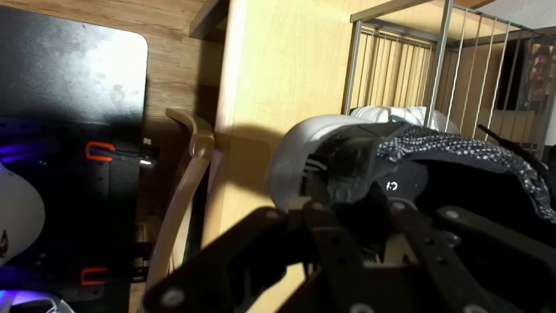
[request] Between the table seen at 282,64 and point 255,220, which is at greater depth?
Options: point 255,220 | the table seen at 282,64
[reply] the table seen at 282,64
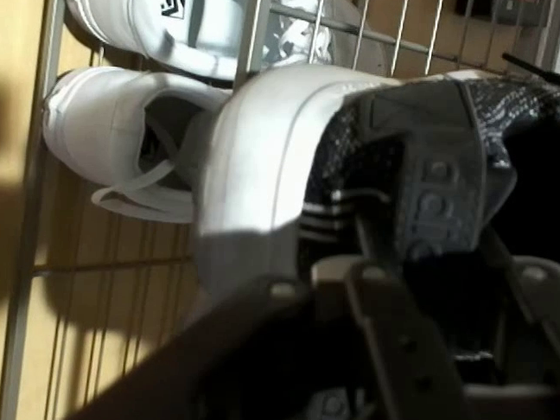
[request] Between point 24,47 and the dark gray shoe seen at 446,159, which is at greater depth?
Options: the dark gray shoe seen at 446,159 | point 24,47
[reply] point 24,47
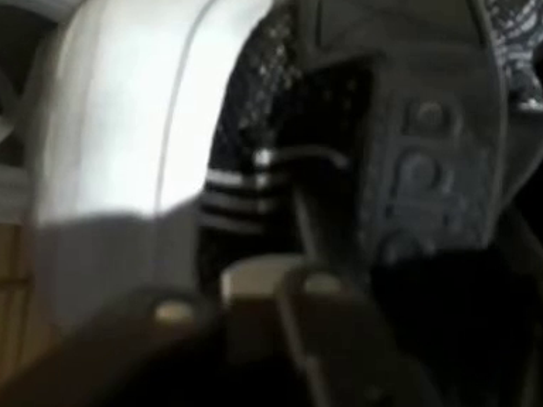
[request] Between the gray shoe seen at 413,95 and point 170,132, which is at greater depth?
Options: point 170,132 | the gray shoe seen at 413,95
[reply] point 170,132
